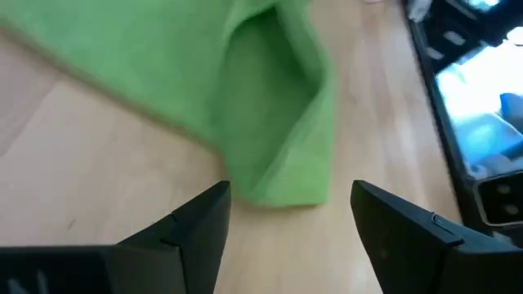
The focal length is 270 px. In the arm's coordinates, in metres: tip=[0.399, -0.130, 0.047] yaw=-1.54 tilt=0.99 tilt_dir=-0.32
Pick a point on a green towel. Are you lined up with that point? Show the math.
Green towel: at (215, 62)
Where the gripper would land if lowered vertically: (240, 226)
Error right in the picture ≈ -0.029 m
Error up in the picture ≈ 0.113 m
Picture right, in the arm's axes = (cos(yaw), sin(yaw)) = (cos(-1.54), sin(-1.54)) = (0.031, -1.000)
Picture up, in the arm's axes = (-sin(yaw), cos(yaw)) = (1.000, 0.031)
Move = error right * picture right + error up * picture up = -0.029 * (0.031, -1.000) + 0.113 * (1.000, 0.031) = (0.112, 0.033) m
Target = tip + move = (0.399, -0.130) + (0.112, 0.033) = (0.511, -0.097) m
Distance to move = sqrt(0.112^2 + 0.033^2) = 0.117 m
Lined up (within 0.02 m)? 0.117 >= 0.02, so no
